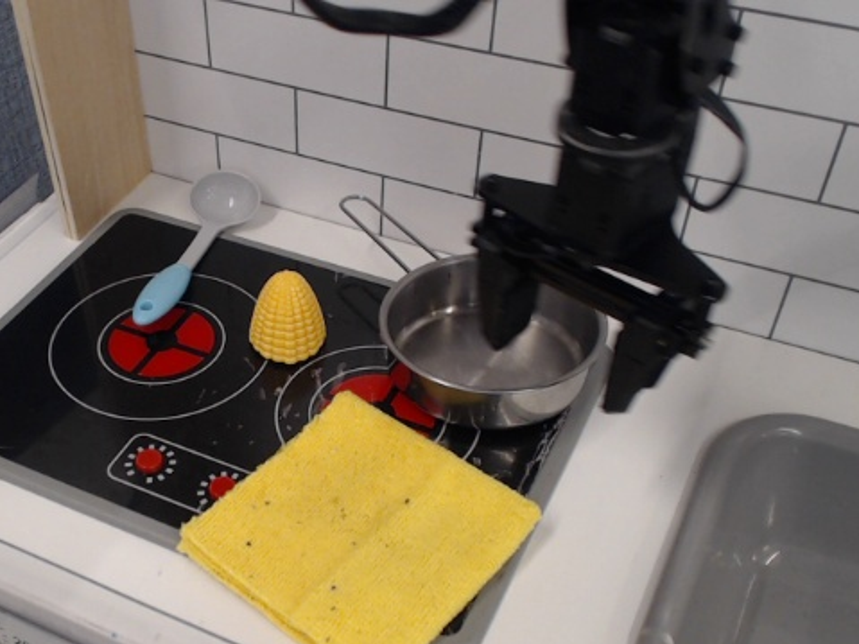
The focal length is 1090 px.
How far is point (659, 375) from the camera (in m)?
0.424
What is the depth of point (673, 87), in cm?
34.6
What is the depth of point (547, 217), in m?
0.397
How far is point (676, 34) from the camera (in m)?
0.335
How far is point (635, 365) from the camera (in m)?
0.398
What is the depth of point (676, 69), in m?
0.342
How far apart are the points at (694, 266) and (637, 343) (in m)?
0.033
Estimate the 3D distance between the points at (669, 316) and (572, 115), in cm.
7.9
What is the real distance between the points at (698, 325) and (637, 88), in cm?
9.0
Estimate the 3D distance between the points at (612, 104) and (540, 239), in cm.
8.1
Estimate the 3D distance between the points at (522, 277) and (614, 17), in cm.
12.0
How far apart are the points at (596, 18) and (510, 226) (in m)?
0.092
